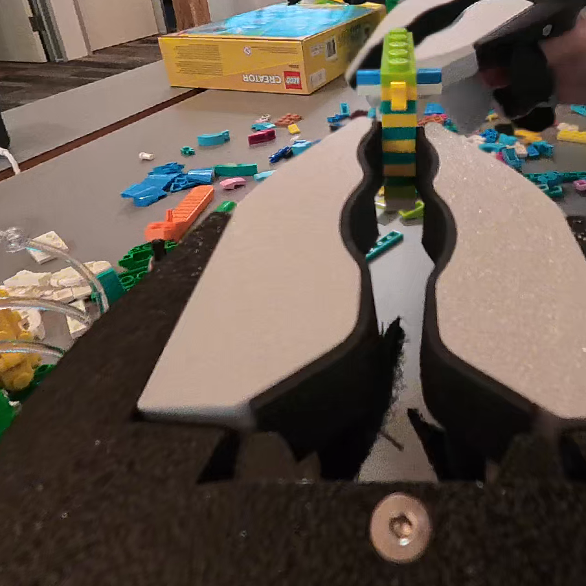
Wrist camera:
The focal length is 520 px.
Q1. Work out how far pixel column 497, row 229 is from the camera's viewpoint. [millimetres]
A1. I'd estimate 87 millimetres.

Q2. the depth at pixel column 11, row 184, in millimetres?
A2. I'd estimate 433 millimetres.

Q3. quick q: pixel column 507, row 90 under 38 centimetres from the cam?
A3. yes

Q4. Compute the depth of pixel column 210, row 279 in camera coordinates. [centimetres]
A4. That's 8.7 centimetres.

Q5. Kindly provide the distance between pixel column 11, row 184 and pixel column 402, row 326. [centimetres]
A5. Best guess: 33.6 centimetres.

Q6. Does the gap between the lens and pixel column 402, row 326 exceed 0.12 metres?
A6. yes

